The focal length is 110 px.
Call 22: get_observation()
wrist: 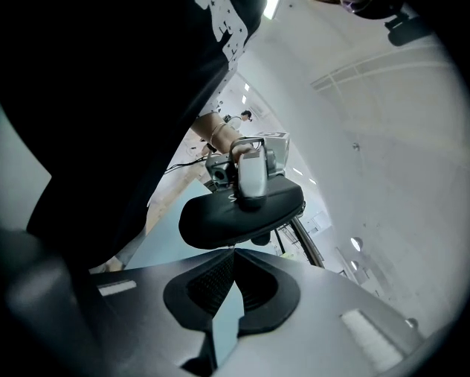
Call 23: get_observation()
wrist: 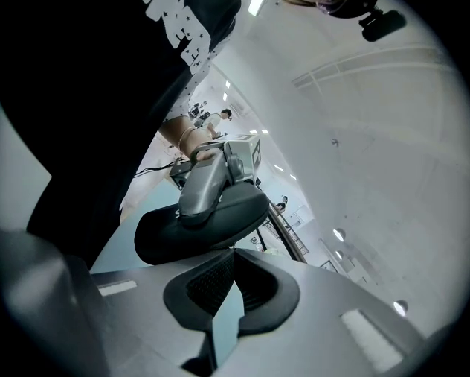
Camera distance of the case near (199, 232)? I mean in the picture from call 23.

About 0.08 meters.

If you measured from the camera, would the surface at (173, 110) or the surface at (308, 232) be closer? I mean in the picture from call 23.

Going with the surface at (173, 110).

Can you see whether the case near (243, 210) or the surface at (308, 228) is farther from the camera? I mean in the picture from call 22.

The surface at (308, 228) is farther.

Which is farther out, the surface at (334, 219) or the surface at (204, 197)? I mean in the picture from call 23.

Farther: the surface at (334, 219)

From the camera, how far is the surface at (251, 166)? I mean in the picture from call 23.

Its depth is about 0.17 meters.

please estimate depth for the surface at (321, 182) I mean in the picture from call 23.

Its depth is about 3.52 meters.

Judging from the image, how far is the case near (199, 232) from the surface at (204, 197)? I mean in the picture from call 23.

0.03 meters or so.

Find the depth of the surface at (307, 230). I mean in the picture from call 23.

Close to 5.32 meters.

